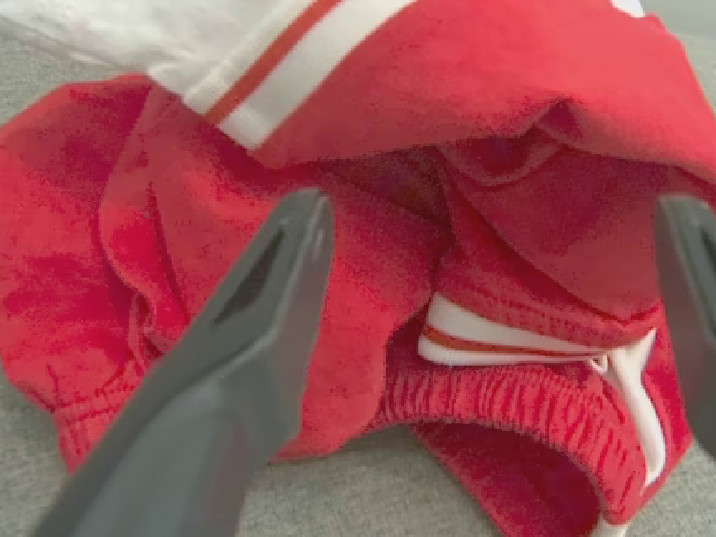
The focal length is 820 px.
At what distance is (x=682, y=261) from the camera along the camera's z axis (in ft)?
0.305

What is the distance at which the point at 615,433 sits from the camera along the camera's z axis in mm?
183

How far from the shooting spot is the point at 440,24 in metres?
0.137

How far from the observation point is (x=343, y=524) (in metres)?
0.203

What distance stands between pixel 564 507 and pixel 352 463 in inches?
2.10

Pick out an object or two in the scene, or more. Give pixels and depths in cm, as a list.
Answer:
- clothing (430, 101): 13.7 cm

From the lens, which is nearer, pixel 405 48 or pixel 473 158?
pixel 405 48

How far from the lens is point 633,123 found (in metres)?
0.134

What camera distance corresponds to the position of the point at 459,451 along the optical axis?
0.697 ft

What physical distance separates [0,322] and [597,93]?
13.5cm

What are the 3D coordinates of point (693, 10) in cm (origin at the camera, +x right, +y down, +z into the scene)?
(36.0, -27.4, 81.0)

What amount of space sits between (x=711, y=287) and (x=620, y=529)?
122 mm

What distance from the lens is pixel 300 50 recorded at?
14.8 centimetres

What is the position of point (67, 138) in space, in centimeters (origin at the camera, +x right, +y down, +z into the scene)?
(-7.1, -3.2, 20.5)

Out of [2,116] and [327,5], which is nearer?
[327,5]

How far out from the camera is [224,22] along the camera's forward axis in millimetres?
155

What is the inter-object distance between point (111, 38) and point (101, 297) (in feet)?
0.200

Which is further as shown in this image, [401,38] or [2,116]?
[2,116]
